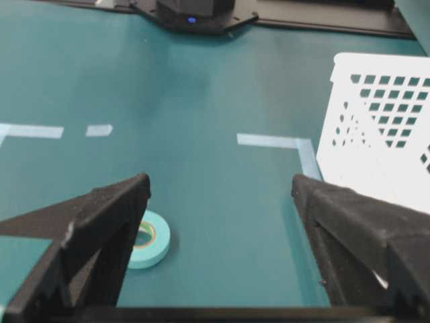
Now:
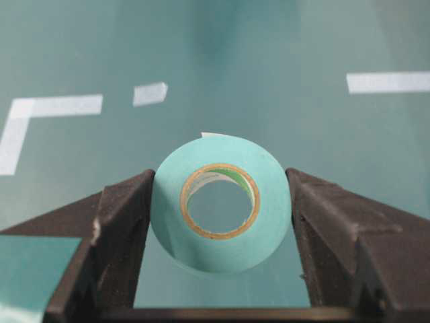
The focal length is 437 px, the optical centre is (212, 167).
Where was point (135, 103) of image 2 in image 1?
[87, 135]
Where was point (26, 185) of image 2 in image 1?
out of view
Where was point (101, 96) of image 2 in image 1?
[62, 128]
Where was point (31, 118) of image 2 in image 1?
[6, 136]
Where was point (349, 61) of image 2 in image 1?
[240, 126]
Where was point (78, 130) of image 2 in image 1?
[42, 147]
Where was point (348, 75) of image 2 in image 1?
[238, 133]
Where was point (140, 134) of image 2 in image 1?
[88, 153]
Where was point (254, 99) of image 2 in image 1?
[173, 141]
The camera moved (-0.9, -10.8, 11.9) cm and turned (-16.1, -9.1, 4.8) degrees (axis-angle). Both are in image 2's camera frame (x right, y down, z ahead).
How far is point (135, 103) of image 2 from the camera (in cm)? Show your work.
Same point in image 1: (87, 135)
Lens distortion: small
With the camera's turn undone = (87, 135) rotated by (16.1, 9.1, -4.8) degrees = (147, 17)
Shift in y = 17 - 103 = -86 px
Pixels from centre = 17 - 167 = -150 px
Depth = (focal length * move down - pixels from centre * move ahead) / shift = (437 * (-10.8) - (-150) * 11.9) / (-86) = (-4719.6 - (-1785)) / (-86) = -2934.6 / (-86) = 34.1 cm
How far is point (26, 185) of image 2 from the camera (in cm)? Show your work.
Same point in image 1: out of view, so can't triangulate
Estimated depth: about 31.2 cm
